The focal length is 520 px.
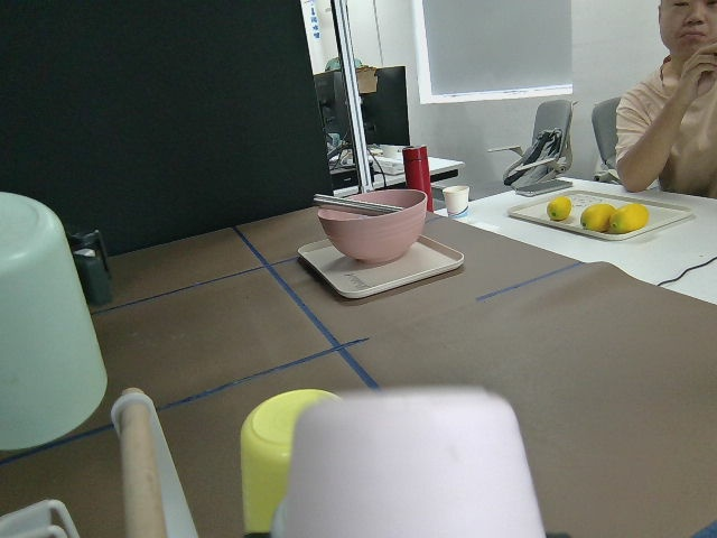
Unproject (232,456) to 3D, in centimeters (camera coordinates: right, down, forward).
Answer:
(-11.9, 17.7, 48.3)

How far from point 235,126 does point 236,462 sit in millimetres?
993

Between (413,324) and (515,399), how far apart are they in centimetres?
20.3

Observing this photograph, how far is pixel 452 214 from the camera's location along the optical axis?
4.702 ft

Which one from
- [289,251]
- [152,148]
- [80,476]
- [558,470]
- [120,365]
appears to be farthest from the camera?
[152,148]

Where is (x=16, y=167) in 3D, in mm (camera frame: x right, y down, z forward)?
(-750, -218, 1127)

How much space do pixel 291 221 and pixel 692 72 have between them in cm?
103.4

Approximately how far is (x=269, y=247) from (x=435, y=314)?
533mm

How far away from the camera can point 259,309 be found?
805 mm

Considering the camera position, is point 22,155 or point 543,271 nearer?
point 543,271

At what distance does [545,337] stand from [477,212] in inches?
36.93

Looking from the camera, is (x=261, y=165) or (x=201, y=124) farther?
(x=261, y=165)

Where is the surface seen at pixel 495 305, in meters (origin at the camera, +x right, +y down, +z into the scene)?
(0.182, 0.051, 0.693)

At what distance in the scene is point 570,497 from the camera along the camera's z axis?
1.247 feet

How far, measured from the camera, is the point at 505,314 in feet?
2.179

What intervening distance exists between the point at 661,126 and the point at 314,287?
1.055m

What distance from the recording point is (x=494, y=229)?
4.353ft

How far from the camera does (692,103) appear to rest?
1.314 meters

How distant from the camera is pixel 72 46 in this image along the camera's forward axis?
1.111 m

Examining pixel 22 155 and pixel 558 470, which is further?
pixel 22 155

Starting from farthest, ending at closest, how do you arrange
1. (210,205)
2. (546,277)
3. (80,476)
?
1. (210,205)
2. (546,277)
3. (80,476)

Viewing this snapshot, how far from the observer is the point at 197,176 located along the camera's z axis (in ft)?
4.216

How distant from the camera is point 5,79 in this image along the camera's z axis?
1078 mm
